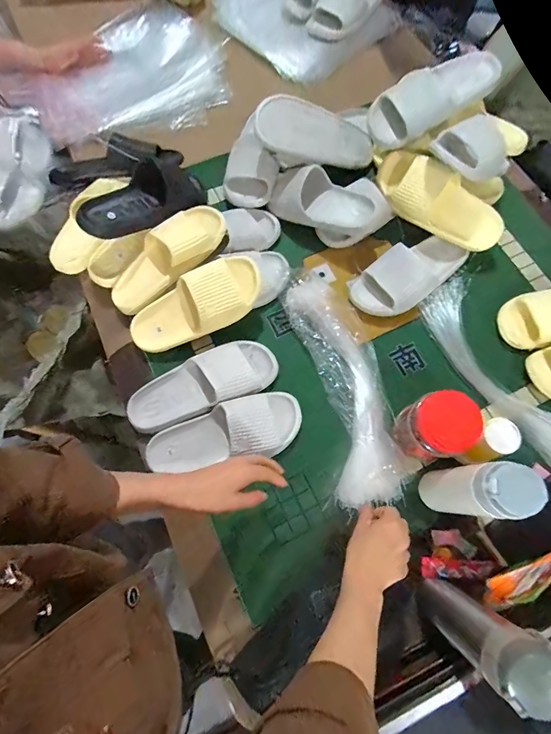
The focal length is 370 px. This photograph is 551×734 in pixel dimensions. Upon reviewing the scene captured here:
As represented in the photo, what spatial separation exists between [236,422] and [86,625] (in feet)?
1.13

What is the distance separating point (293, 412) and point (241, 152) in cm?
54.6

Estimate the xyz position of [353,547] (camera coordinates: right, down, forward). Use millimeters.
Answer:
(98, 227, 460)

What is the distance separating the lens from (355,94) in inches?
43.64

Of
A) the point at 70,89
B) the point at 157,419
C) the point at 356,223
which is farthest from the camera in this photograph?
the point at 70,89

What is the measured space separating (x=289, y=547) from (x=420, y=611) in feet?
0.71

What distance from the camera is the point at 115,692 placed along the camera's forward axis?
26.3cm

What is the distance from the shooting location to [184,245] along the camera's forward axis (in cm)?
66.5

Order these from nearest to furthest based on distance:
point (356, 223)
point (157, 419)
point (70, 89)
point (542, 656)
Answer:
point (542, 656) < point (157, 419) < point (356, 223) < point (70, 89)

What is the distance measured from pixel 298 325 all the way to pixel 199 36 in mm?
868

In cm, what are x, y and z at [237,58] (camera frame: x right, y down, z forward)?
(-10.0, -81.1, 96.3)

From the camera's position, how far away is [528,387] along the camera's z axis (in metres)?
0.69

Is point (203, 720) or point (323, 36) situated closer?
point (203, 720)

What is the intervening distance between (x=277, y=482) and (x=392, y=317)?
398 mm

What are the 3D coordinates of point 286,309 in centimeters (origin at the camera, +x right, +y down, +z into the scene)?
(2.2, -11.0, 69.9)

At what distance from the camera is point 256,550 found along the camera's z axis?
60.6 cm

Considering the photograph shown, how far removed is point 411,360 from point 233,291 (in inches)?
14.02

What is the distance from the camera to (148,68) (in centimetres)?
102.3

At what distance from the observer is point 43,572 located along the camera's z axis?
11.24 inches

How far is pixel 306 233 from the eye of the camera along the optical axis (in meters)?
0.77

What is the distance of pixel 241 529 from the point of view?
61.5 cm

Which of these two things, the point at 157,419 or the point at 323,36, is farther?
the point at 323,36

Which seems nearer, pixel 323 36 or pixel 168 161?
pixel 168 161
